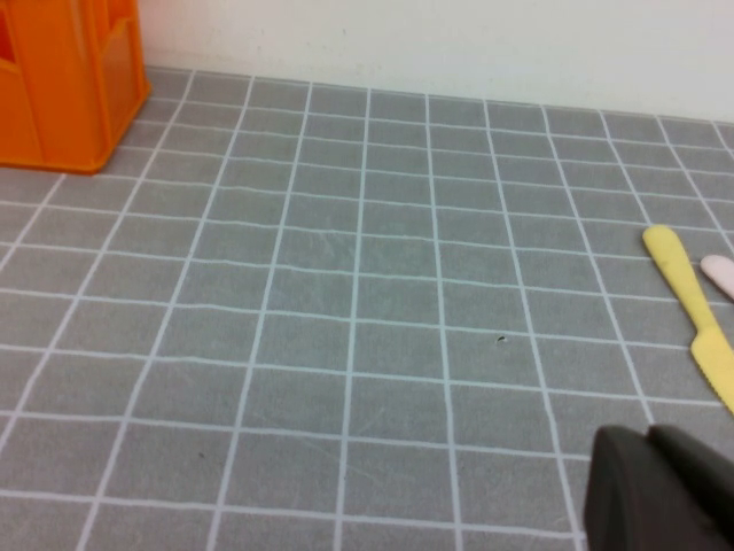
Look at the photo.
Prompt: I wonder if pixel (x=471, y=521) is further away from the camera than pixel (x=532, y=154).
Response: no

Prompt: Is pixel (x=537, y=158) in front of pixel (x=568, y=478), as seen from the camera?
Response: no

Prompt: Quick one: depth of pixel (x=17, y=493)? Answer in inches.
Response: 10.9 inches

